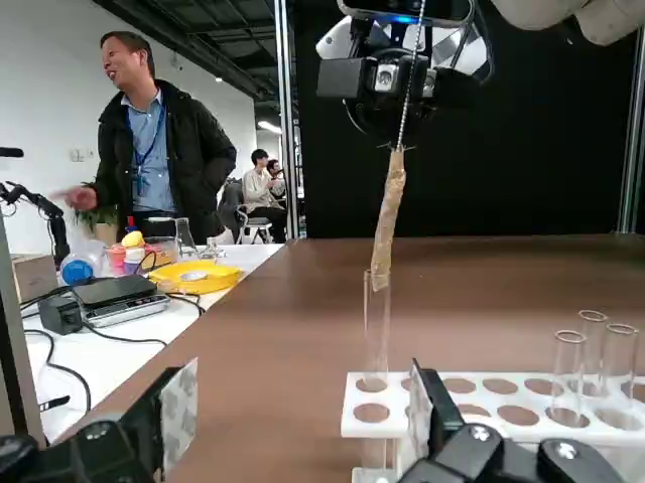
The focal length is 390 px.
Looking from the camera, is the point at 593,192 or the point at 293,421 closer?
the point at 293,421

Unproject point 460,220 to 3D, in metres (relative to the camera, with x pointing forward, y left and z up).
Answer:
(1.398, -0.486, 0.094)

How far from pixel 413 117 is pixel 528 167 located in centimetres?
113.6

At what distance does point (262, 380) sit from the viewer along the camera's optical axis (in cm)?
47.6

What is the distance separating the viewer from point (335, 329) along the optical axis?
0.624 metres

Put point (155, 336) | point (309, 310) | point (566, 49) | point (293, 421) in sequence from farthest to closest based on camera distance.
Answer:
point (566, 49) → point (309, 310) → point (155, 336) → point (293, 421)

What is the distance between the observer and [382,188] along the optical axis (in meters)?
1.418

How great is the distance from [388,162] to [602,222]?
0.760 m

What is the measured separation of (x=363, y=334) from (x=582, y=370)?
15.32 inches

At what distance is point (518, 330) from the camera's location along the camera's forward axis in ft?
1.915

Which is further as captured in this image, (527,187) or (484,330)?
(527,187)

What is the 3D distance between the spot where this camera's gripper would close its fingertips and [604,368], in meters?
0.206

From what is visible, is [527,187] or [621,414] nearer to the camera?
[621,414]

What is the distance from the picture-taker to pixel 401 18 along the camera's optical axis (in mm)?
372

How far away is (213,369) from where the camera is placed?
51.0 cm

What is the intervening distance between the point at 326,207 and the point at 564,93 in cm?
87.7

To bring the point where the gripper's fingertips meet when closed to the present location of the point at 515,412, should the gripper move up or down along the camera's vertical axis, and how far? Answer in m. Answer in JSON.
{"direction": "down", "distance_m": 0.052}

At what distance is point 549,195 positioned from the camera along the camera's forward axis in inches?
52.45

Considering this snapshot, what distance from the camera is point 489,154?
133.5 cm

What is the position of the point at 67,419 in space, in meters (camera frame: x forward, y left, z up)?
(0.417, 0.277, -0.185)

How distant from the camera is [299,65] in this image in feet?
4.492

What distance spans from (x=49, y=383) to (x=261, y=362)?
0.882 ft

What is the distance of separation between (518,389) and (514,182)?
4.066 ft

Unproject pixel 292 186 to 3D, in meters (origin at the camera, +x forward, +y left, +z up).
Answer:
(1.439, 0.116, 0.222)

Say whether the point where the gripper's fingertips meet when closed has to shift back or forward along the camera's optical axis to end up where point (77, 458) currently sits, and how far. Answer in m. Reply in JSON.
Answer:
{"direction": "back", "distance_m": 0.068}

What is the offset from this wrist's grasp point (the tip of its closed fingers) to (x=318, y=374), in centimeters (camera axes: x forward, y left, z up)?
(33.0, -0.2, -10.9)

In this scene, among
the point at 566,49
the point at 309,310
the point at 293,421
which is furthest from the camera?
the point at 566,49
